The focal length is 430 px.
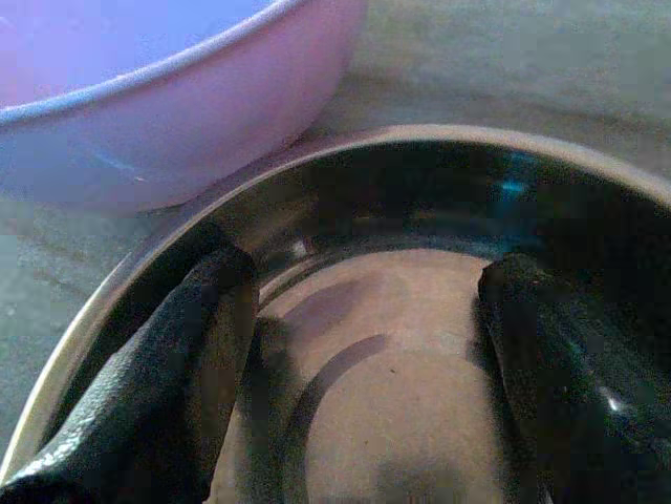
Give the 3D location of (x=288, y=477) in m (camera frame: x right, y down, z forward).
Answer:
(-0.010, 0.048, 0.089)

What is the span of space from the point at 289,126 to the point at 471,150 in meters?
0.044

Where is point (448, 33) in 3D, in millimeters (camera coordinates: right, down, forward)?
(42, -79, 157)

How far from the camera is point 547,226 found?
99mm

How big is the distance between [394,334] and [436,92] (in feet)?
0.276

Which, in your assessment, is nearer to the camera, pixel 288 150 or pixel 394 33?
pixel 288 150

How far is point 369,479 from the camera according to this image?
0.281 feet

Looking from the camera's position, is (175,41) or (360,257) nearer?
(360,257)

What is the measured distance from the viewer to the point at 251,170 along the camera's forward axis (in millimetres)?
100

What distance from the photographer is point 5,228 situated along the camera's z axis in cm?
14.6

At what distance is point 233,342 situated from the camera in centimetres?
8.2

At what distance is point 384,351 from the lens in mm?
101

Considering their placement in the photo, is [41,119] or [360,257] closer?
[41,119]

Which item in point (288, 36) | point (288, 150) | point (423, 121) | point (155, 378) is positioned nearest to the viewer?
point (155, 378)

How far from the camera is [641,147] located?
0.110 metres

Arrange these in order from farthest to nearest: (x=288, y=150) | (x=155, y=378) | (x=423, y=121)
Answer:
(x=423, y=121)
(x=288, y=150)
(x=155, y=378)

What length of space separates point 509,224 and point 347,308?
4.5 centimetres

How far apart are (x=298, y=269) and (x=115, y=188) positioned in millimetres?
46

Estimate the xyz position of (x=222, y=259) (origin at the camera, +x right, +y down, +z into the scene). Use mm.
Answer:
(-24, 3, 89)

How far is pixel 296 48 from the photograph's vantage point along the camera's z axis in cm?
8.2

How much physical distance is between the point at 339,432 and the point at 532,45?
0.455 ft

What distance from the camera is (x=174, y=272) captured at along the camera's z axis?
0.098m

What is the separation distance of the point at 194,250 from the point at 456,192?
64 millimetres
